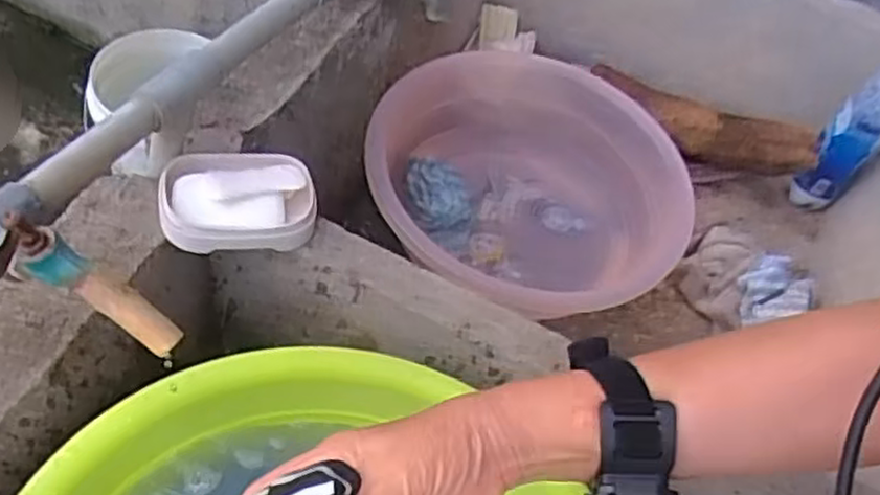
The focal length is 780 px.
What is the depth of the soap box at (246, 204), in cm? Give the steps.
Endpoints: (157, 203), (317, 203)
Physical size ≈ 13.3 cm
Size in the image = 317 - 157 = 160 px
Depth = focal length * physical size / size in the image = 780 * 13.3 / 160 = 64.8 cm
